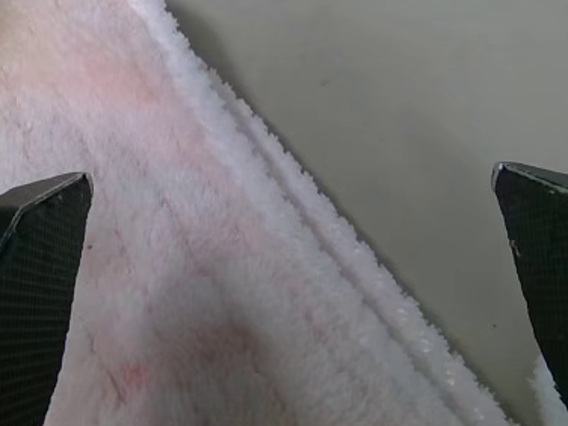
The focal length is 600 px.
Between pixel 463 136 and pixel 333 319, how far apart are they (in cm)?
6.3

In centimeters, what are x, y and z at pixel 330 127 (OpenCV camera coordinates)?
(1.1, -2.2, 15.1)

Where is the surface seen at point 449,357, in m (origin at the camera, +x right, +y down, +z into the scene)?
(0.028, 0.025, 0.109)

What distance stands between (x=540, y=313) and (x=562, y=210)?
0.051 ft

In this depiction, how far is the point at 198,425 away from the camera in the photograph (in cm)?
10.4

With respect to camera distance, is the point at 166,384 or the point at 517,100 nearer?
the point at 166,384

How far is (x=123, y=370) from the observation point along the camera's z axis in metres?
0.110

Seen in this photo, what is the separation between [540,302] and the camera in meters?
0.091

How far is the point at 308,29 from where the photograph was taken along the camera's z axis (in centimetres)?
17.7

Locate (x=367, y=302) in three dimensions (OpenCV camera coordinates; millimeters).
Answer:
(15, 16, 114)

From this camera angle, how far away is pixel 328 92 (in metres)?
0.159

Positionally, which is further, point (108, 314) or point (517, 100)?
point (517, 100)

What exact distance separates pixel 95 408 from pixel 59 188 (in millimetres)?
42

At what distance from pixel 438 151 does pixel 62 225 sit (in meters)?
0.091

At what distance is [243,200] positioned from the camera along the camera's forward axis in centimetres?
12.8

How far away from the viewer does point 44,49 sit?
0.507 feet

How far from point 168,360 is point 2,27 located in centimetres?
10.9

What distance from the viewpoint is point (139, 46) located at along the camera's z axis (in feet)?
0.503

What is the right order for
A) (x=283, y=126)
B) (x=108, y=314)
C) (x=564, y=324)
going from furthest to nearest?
(x=283, y=126), (x=108, y=314), (x=564, y=324)

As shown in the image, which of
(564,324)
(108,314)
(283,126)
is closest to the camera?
(564,324)

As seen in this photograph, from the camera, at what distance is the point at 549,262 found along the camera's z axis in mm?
90
